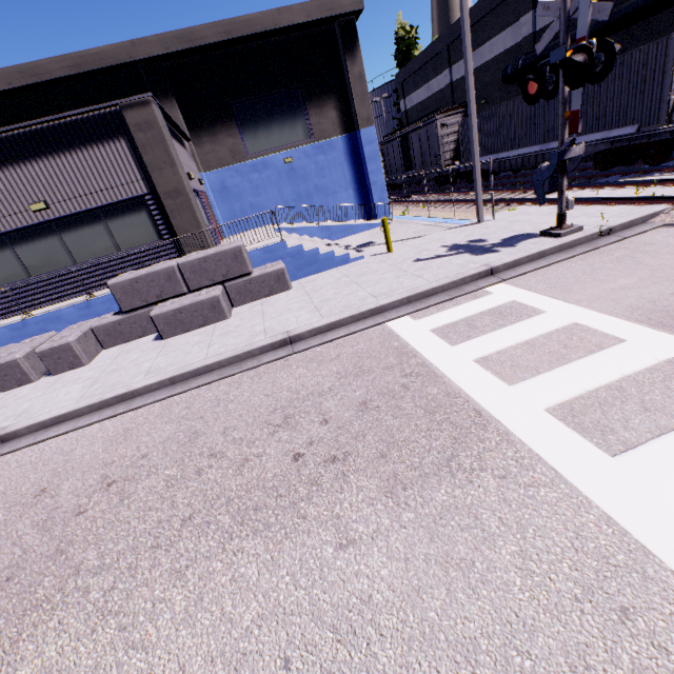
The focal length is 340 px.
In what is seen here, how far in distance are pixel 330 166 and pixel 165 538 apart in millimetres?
20438

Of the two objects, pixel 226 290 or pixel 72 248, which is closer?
pixel 226 290

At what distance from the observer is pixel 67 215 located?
11000 millimetres

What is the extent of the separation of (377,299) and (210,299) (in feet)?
15.5

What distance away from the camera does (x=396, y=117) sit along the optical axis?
43.8 m

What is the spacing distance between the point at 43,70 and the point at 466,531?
22899 millimetres

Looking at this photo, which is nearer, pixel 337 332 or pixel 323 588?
pixel 323 588

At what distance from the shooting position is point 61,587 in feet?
11.5

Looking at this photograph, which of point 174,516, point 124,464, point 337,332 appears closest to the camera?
point 174,516

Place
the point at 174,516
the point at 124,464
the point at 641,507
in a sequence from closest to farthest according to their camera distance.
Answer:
1. the point at 641,507
2. the point at 174,516
3. the point at 124,464

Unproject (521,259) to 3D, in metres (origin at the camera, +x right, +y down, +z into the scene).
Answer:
(4.41, -1.85, 8.05)

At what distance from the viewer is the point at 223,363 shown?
23.6 ft

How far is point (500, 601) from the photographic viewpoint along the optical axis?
8.04 ft

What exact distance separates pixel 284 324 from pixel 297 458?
14.0 ft

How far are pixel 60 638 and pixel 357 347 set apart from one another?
527 centimetres

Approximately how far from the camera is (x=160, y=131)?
10633mm

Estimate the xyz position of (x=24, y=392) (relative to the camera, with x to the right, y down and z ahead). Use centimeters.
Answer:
(-793, 140, 856)

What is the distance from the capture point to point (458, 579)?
2.64 m

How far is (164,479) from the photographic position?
459 cm

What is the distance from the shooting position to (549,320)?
5.70m

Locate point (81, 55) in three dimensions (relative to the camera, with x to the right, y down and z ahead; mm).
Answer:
(-11391, -12565, 15031)

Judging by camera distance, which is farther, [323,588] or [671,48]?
[671,48]

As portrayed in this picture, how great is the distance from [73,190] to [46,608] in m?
11.9
